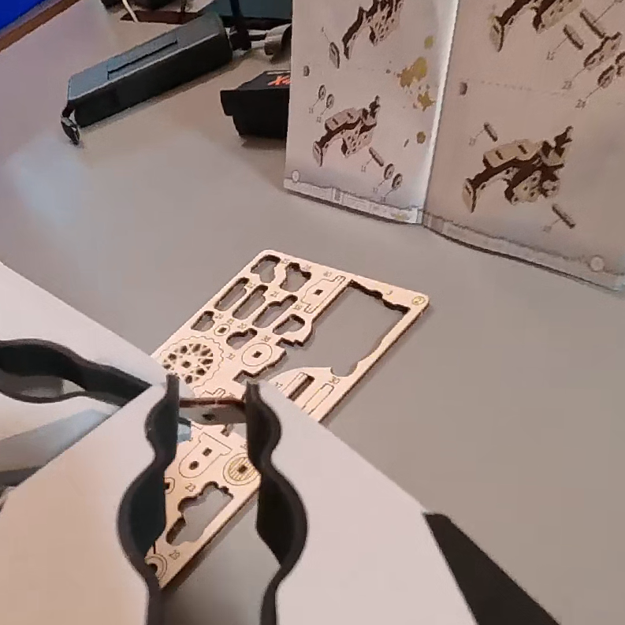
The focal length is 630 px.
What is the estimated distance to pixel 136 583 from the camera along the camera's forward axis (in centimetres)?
7.3

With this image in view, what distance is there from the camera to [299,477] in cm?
9.9

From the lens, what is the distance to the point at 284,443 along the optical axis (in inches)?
4.24

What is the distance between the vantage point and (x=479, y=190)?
0.890 ft

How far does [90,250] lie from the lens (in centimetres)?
36.4

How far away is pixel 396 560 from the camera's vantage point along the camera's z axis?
83 millimetres

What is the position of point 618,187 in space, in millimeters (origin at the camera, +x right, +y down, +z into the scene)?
(93, -34, 231)

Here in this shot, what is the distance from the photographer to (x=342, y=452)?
0.349ft

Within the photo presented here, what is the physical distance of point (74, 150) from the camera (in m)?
0.48

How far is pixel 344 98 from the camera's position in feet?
1.03
